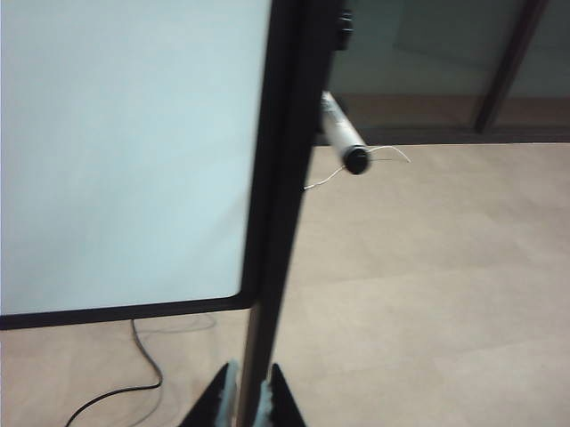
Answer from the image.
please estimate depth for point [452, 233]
163.6 cm
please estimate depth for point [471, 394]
106.7 cm
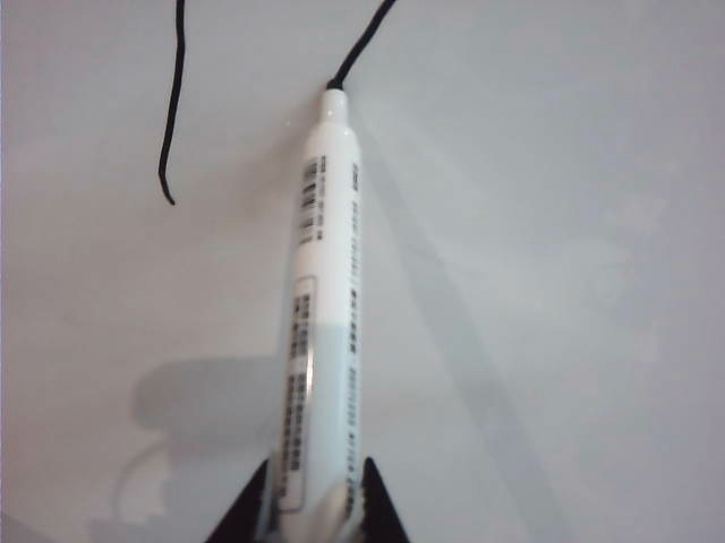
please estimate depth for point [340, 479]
9.2 cm
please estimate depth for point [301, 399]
9.9 cm
